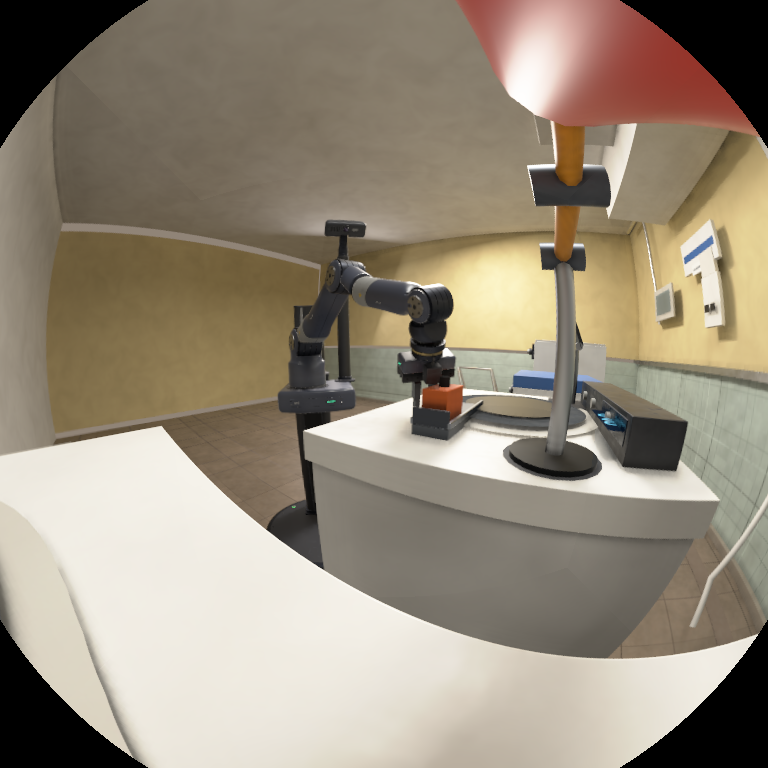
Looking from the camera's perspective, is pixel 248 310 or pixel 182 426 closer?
pixel 182 426

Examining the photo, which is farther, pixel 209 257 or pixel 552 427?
pixel 209 257

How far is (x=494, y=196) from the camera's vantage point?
274.1 centimetres

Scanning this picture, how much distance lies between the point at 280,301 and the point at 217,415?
9.897 feet

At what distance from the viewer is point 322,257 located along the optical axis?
5.577 meters

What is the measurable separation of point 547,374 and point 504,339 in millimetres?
2709

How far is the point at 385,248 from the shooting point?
5.081 m

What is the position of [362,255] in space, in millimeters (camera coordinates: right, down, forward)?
(-466, -2782, 5422)

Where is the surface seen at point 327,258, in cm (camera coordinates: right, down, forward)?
(-129.1, -286.8, 566.5)

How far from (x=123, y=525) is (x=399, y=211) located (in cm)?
429.4

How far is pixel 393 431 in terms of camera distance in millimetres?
511

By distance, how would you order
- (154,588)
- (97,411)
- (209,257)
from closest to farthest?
(154,588) < (97,411) < (209,257)

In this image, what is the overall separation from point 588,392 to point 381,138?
2732mm

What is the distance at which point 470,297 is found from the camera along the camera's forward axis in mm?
4305

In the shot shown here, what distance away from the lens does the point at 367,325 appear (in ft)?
18.142

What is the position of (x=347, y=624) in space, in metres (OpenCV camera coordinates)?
(-0.013, 0.087, 0.071)

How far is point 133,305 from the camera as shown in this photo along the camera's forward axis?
9.917 ft

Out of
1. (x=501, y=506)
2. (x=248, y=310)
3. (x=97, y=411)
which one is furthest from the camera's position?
(x=248, y=310)

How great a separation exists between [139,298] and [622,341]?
25.577 ft

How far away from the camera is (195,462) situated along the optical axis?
218.8 centimetres

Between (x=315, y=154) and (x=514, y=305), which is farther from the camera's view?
(x=514, y=305)

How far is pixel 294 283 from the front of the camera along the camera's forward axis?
5987 millimetres

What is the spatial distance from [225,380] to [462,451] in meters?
5.482
